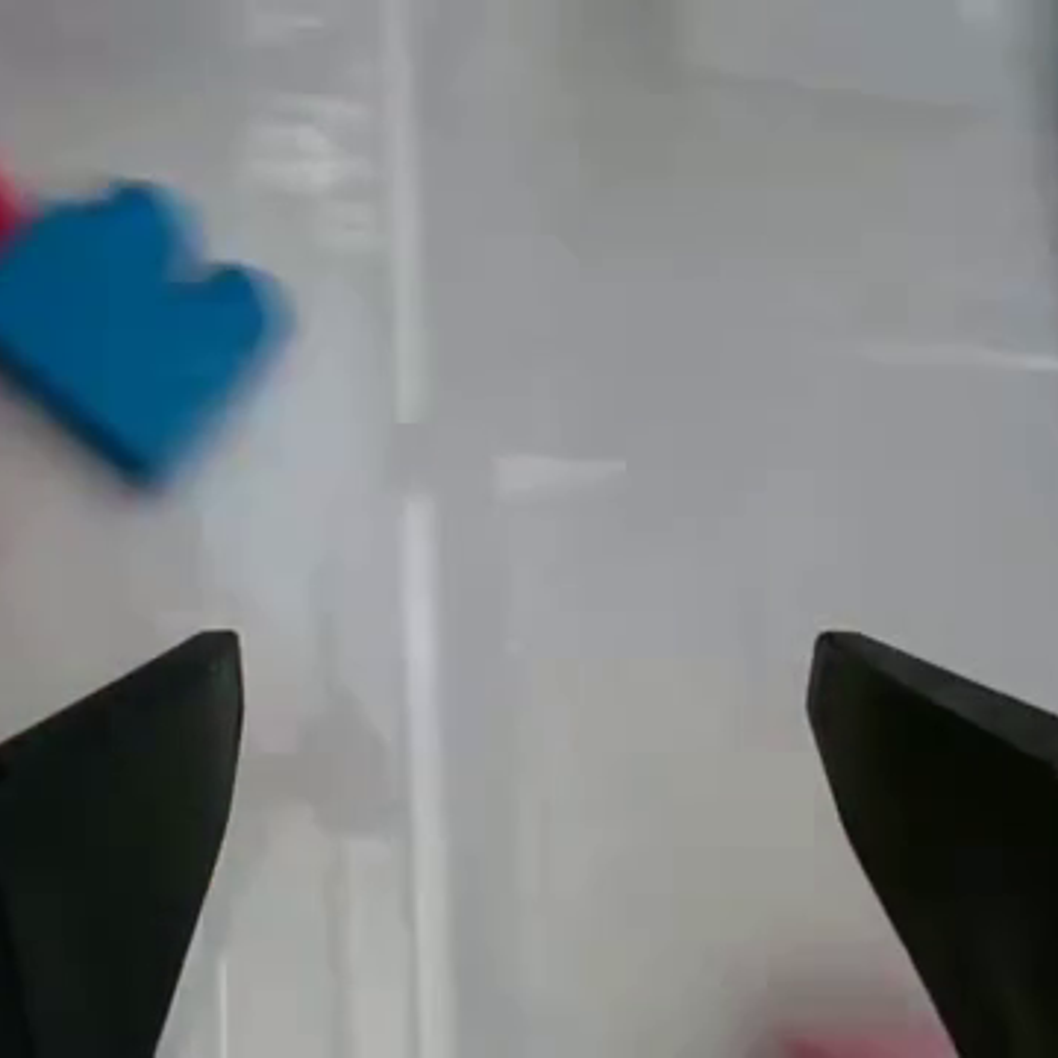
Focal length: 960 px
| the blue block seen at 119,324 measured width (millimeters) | 64 |
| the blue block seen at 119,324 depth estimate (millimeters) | 227 |
